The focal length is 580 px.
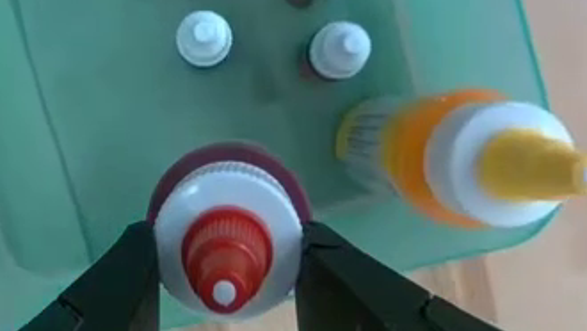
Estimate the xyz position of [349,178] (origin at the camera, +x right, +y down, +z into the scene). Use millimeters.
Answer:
(20, 5, 225)

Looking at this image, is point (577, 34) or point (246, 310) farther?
point (577, 34)

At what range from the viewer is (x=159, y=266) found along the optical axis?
9.0 cm

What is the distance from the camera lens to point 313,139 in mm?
225

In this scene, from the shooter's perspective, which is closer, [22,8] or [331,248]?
[331,248]

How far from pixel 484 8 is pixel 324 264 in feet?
0.558

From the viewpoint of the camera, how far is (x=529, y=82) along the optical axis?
235 mm

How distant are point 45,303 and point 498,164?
0.564 ft

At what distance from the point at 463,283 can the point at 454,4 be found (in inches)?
4.15

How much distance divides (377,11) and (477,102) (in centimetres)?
9.2

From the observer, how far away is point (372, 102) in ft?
0.678

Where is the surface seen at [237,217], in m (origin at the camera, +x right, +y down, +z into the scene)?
(-0.010, 0.009, 0.097)

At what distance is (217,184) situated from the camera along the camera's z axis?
0.101 meters

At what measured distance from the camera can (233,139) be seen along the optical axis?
0.221 meters

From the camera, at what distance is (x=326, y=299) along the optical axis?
91 millimetres

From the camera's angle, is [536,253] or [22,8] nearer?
[22,8]

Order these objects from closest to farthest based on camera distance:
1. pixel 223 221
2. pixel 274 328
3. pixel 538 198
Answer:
pixel 223 221 → pixel 538 198 → pixel 274 328

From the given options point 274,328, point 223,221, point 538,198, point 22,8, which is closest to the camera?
point 223,221

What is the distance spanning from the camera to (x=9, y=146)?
0.684 feet

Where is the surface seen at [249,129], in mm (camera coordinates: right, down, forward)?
(-17, -14, 222)

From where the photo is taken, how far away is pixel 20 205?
0.211m

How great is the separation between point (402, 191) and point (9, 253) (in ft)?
0.493

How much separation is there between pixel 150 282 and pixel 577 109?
0.205 meters
